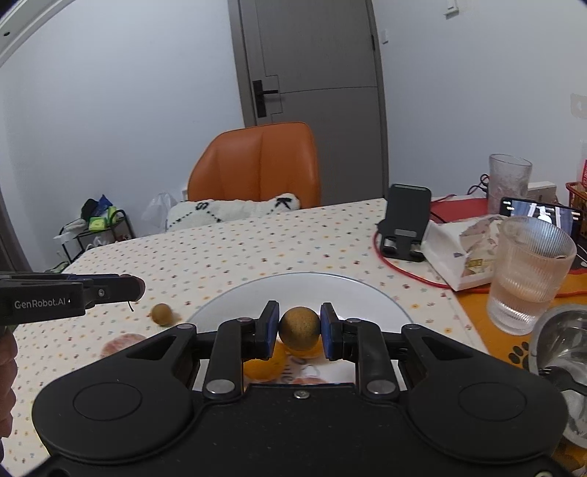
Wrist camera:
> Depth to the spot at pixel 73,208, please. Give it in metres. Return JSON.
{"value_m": 1.647}
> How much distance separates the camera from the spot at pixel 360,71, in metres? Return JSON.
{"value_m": 1.436}
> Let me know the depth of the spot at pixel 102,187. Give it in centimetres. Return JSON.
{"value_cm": 161.2}
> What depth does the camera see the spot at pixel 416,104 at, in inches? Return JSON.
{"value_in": 45.6}
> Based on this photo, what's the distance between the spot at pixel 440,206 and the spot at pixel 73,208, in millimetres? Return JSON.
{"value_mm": 2431}
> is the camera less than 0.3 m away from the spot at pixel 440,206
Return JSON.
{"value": false}
